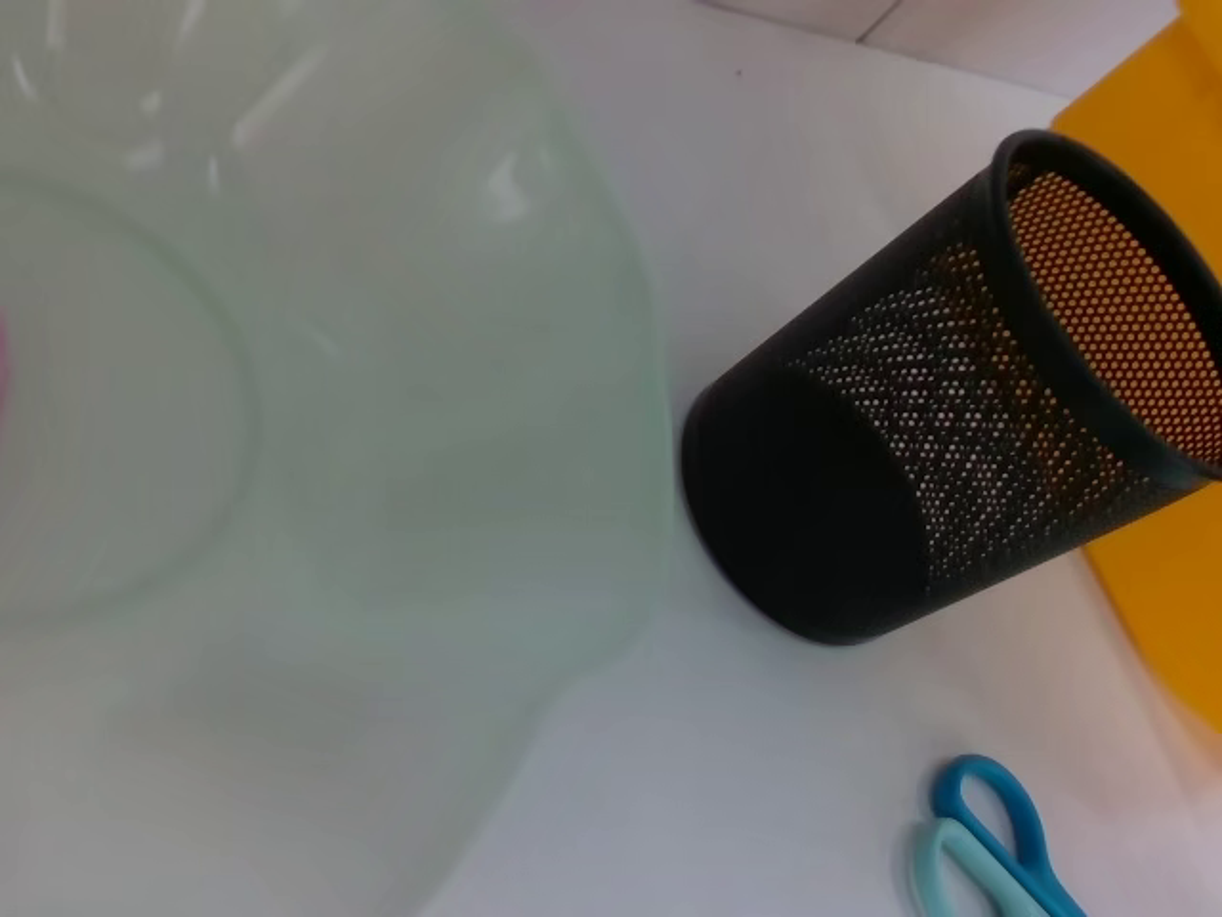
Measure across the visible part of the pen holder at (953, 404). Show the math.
True size: about 12.7 cm
Edge pixels: (757, 607), (1191, 245)
Size in pixels = sqrt((1191 - 757)^2 + (607 - 245)^2) = 565 px
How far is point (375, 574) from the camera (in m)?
0.23
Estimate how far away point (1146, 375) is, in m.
0.27
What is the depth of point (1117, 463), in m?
0.22
